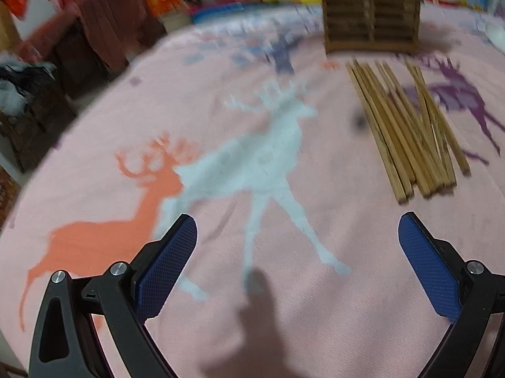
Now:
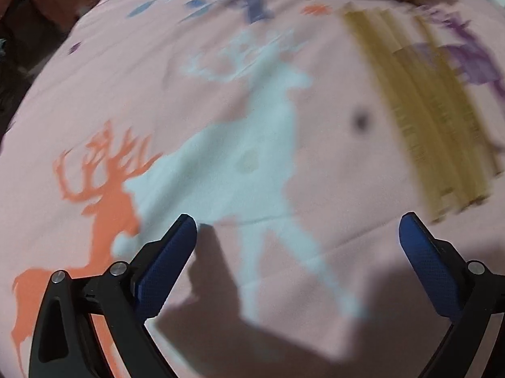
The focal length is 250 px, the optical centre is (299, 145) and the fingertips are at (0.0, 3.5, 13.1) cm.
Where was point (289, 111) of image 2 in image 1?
[297, 131]
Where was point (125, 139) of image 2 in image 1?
[179, 143]
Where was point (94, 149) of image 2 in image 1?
[154, 147]
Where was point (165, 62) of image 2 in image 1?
[213, 99]
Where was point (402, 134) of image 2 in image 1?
[381, 145]
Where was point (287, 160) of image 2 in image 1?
[291, 158]
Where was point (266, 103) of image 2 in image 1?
[281, 126]
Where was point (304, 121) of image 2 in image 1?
[307, 136]
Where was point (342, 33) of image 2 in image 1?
[346, 81]
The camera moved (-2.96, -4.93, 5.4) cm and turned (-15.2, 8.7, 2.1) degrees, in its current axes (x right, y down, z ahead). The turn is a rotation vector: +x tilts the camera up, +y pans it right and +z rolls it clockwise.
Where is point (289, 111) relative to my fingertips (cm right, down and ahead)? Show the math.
Same point in image 1: (297, 131)
Lens distortion: small
Corrected for the turn = (297, 131) rotated by (15.2, -8.7, -2.1) degrees = (256, 62)
Parallax in y = 62 - 111 = -49 px
Pixels from centre = 62 - 145 = -83 px
Depth = (focal length · move down - pixels from centre · move ahead) / parallax = (250 · (-4.93) - (-83) · 5.4) / (-49) = (-1232.5 - (-448.2)) / (-49) = -784.3 / (-49) = 16.0 cm
Right of the camera = (x - centre x) · depth / focal length = (289 - 299) · 16.0 / 250 = -0.6 cm
Down from the camera = (y - centre y) · depth / focal length = (111 - 145) · 16.0 / 250 = -2.2 cm
From the fingertips = (right, down, depth) - fingertips = (-0.6, -2.2, 16.0) - (0.0, 3.5, 13.1) = (-0.6, -5.7, 2.9) cm
If I closed now, would that point be between the fingertips? no
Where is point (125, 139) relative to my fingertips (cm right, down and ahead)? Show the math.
Same point in image 1: (179, 143)
Lens distortion: large, but it mostly cancels out here
Corrected for the turn = (179, 143) rotated by (15.2, -8.7, -2.1) degrees = (121, 77)
Parallax in y = 77 - 139 = -62 px
Pixels from centre = 77 - 145 = -68 px
Depth = (focal length · move down - pixels from centre · move ahead) / parallax = (250 · (-4.93) - (-68) · 5.4) / (-62) = (-1232.5 - (-367.2)) / (-62) = -865.3 / (-62) = 14.0 cm
Right of the camera ≈ -11.9 cm
Down from the camera ≈ -0.4 cm
From the fingertips = (right, down, depth) - fingertips = (-11.9, -0.4, 14.0) - (0.0, 3.5, 13.1) = (-11.9, -3.9, 0.9) cm
If I closed now, would that point be between the fingertips? no
